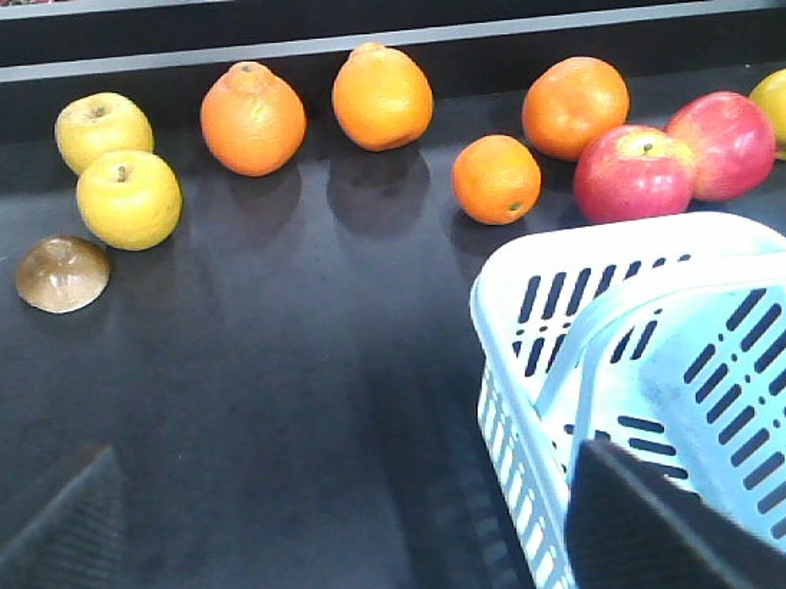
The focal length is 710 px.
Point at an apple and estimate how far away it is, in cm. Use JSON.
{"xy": [727, 132], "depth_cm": 59.0}
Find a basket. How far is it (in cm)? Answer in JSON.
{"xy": [663, 337], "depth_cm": 51.0}
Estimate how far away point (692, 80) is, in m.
0.776
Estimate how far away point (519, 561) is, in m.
0.455
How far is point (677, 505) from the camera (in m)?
0.094
